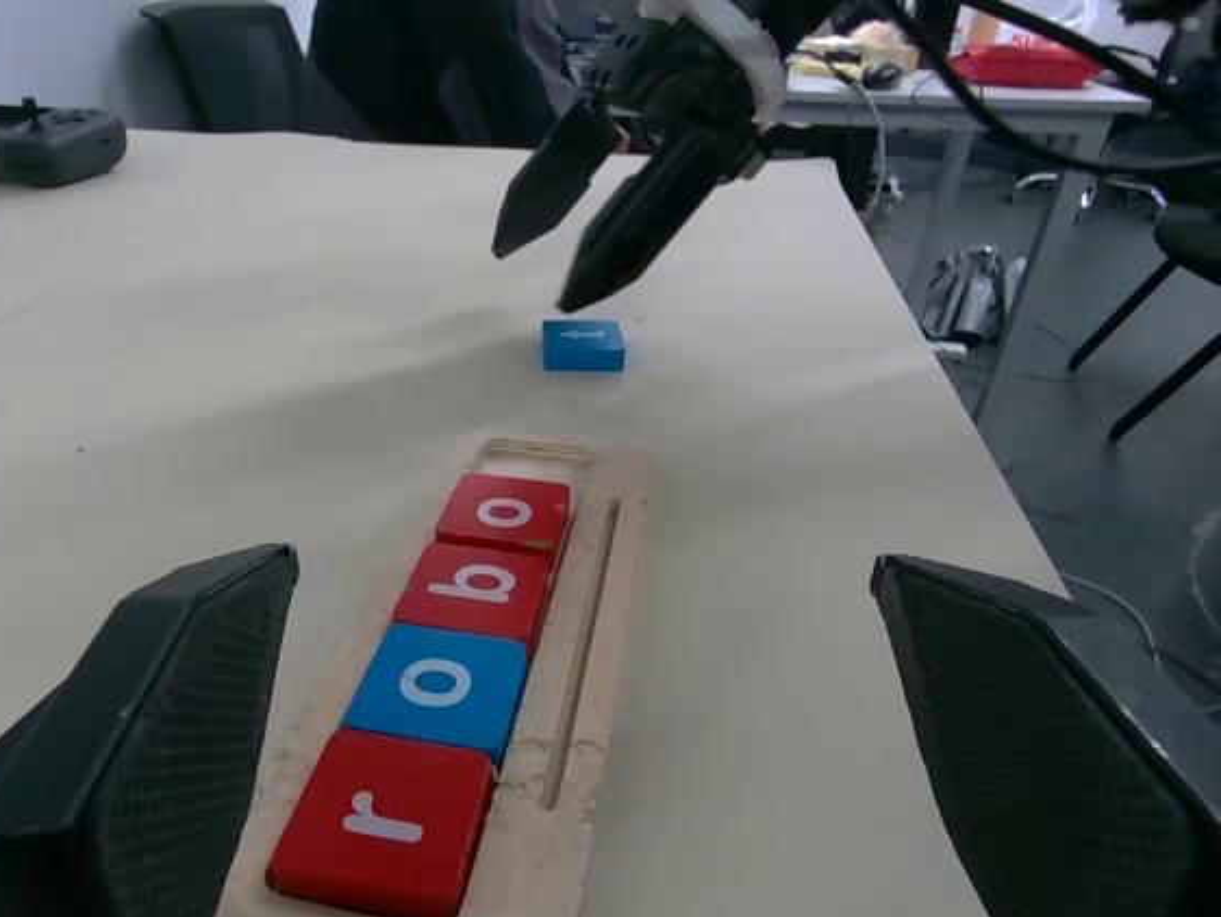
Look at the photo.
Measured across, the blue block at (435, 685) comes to 3 centimetres.
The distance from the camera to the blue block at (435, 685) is 16 centimetres.
